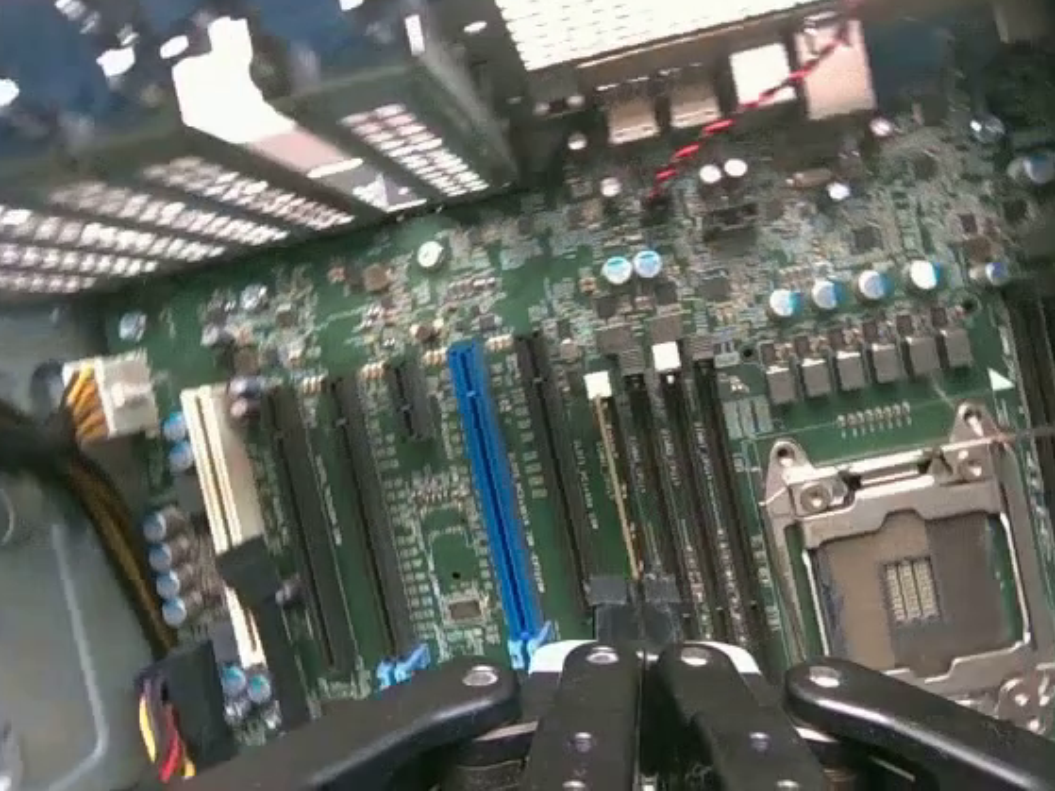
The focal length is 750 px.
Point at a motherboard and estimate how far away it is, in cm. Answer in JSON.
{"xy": [725, 386], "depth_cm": 22.5}
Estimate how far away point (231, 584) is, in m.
0.212
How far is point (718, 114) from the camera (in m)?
0.208
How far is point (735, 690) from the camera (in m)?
0.100
